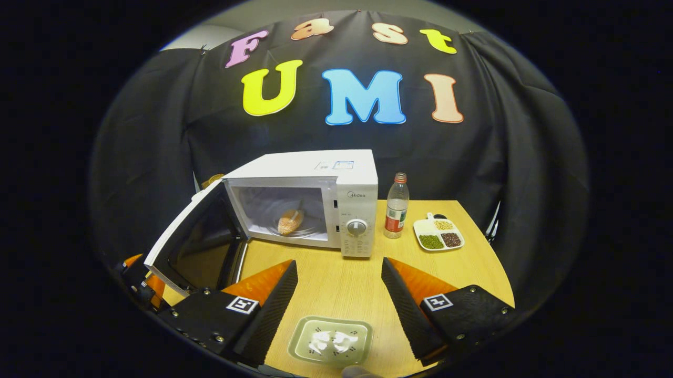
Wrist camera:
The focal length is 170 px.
I'm checking: the surface at (223, 133) further than 0.34 m from the camera? (Y/N) Y
What's the range from the camera to the surface at (232, 216)? A rough figure will do. about 0.41 m
State how much farther from the camera the surface at (252, 77) is than the surface at (417, 251). A rough figure will do. about 0.13 m
If you stretched a string from the surface at (232, 216) straight to the surface at (417, 251), how long would it be? A rough figure will do. about 0.54 m
How far into the scene is the surface at (415, 280), counting from the camera? A rough figure will do. about 0.10 m
Let me know the depth of the surface at (254, 297). A rough figure will do. about 0.08 m
Let me know the depth of the surface at (299, 261). A rough figure will do. about 0.41 m
